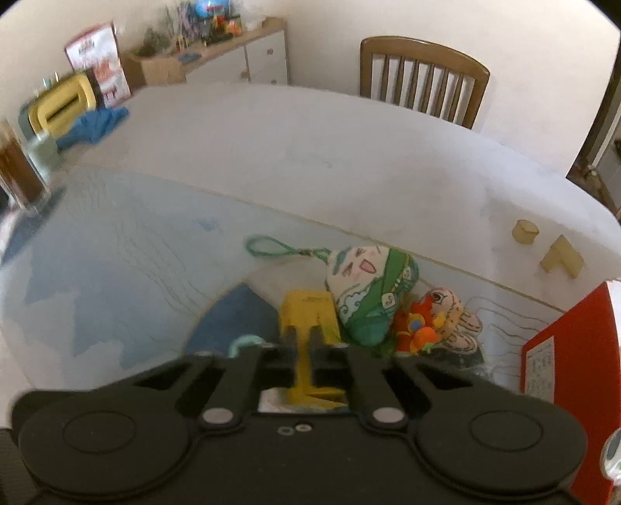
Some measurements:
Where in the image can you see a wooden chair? (423, 78)
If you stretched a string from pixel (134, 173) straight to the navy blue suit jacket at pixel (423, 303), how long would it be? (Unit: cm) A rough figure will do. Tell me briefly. The camera can't see the navy blue suit jacket from here.
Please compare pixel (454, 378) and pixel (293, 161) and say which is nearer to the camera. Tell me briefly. Weighing pixel (454, 378) against pixel (293, 161) for camera distance, the nearer is pixel (454, 378).
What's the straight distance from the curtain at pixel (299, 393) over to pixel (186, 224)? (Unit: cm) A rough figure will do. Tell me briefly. This image doesn't seem to have a curtain in it.
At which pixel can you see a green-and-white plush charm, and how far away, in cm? (369, 288), 19 centimeters
